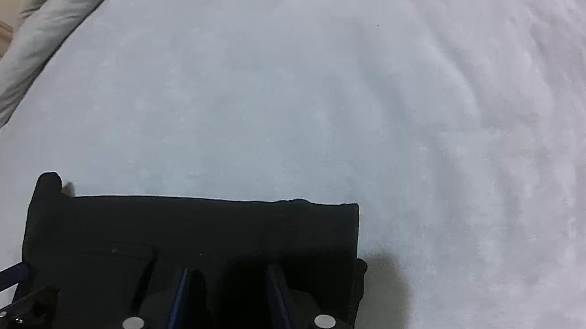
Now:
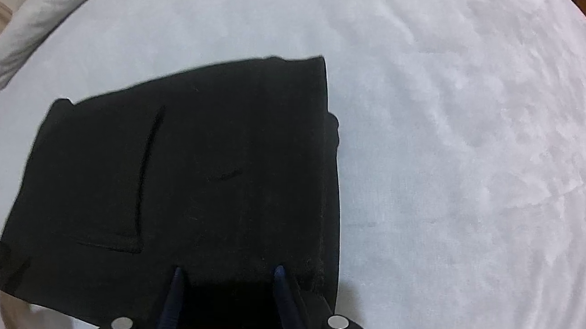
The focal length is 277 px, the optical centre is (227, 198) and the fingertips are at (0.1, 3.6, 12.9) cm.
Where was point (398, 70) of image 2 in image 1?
[456, 166]
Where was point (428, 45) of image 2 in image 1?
[493, 114]
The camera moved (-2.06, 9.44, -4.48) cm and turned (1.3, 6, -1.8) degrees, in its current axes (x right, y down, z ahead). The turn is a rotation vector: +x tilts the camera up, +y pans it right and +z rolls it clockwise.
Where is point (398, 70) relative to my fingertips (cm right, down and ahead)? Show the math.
In image 1: (456, 166)
Lens distortion: too large to triangulate
Depth by eye ≈ 17.9 cm
Right of the camera ≈ 14.2 cm
Down from the camera ≈ -10.6 cm
Offset = (right, down, depth) − fingertips = (14.2, -10.6, 17.9) − (0.1, 3.6, 12.9) = (14.1, -14.2, 5.0) cm
Would closing now pinch that exact spot? no
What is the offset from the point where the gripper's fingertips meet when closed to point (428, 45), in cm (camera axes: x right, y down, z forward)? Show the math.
In image 1: (493, 114)
Lens distortion: too large to triangulate
Depth by eye ≈ 17.4 cm
Right of the camera ≈ 18.4 cm
Down from the camera ≈ -14.0 cm
Offset = (right, down, depth) − fingertips = (18.4, -14.0, 17.4) − (0.1, 3.6, 12.9) = (18.3, -17.6, 4.5) cm
Would closing now pinch that exact spot? no
